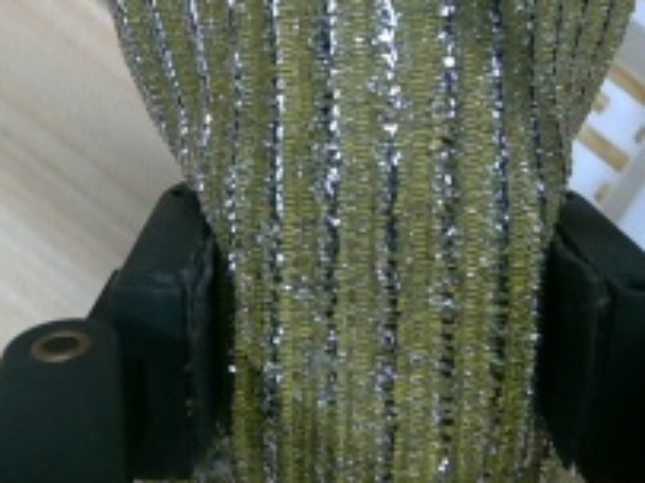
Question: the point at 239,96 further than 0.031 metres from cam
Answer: yes

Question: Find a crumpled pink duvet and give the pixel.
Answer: not in view

